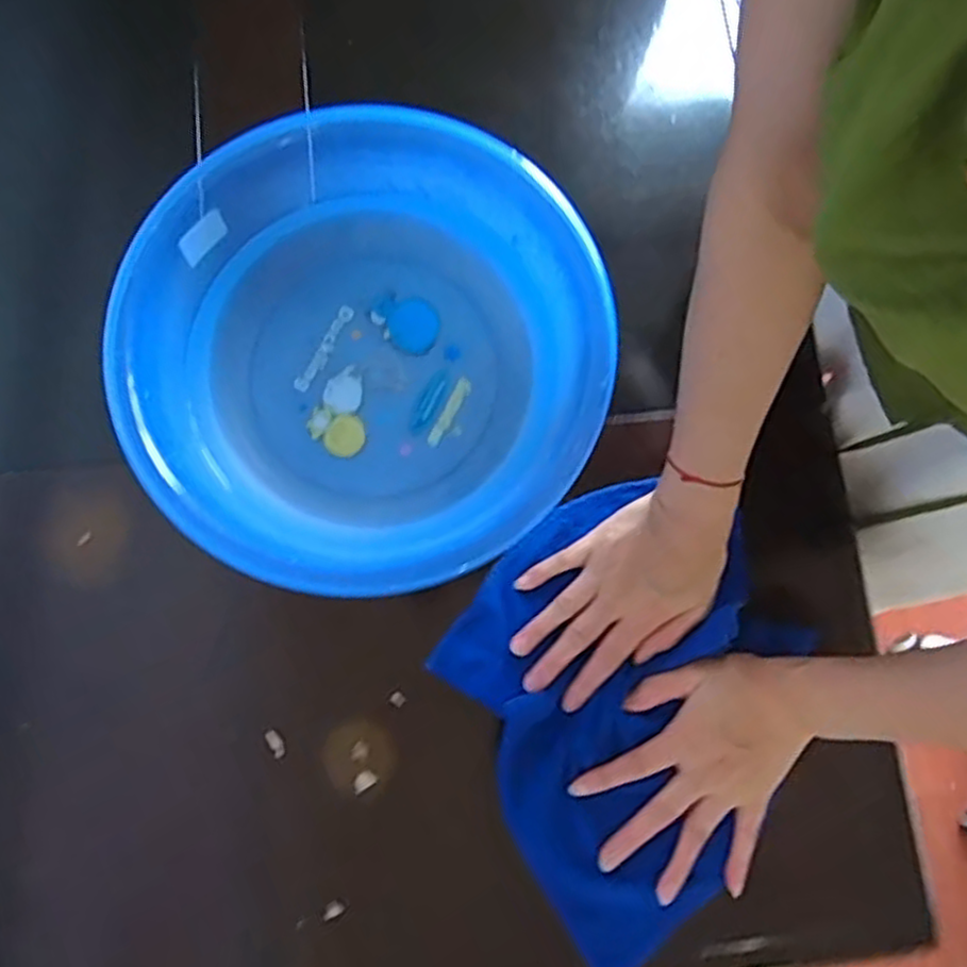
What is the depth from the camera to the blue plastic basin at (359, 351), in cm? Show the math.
Edges: (101, 351), (617, 351)
Actual span across the line of sight: about 37.2 cm
Span in the image = 617 - 101 = 516 px
Focal length: about 750 px
Depth = focal length * actual span / span in the image = 750 * 37.2 / 516 = 54.1 cm
